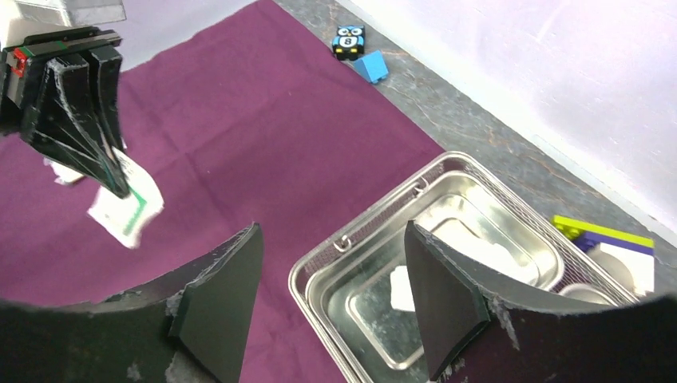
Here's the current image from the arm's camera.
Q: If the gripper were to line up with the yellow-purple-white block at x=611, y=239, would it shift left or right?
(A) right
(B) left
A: (A)
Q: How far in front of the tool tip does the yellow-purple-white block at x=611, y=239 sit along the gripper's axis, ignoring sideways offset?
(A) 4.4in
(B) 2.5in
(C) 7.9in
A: (A)
